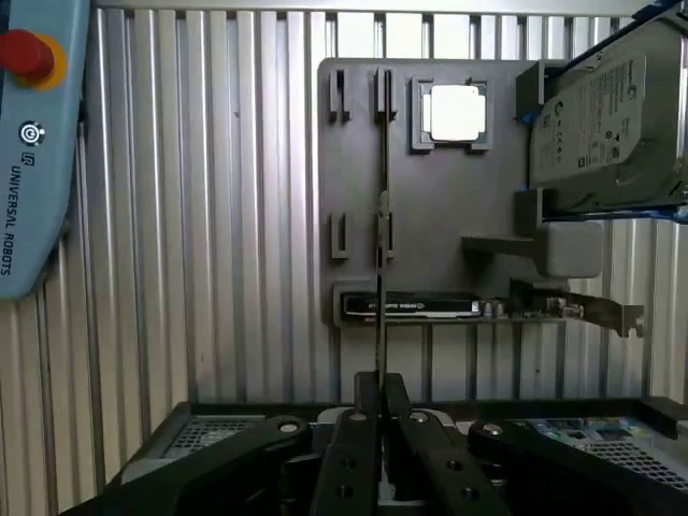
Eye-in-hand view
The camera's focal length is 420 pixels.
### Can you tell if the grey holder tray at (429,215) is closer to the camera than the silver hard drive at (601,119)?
no

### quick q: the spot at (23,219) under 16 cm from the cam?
no

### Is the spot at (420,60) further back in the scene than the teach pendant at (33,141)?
yes

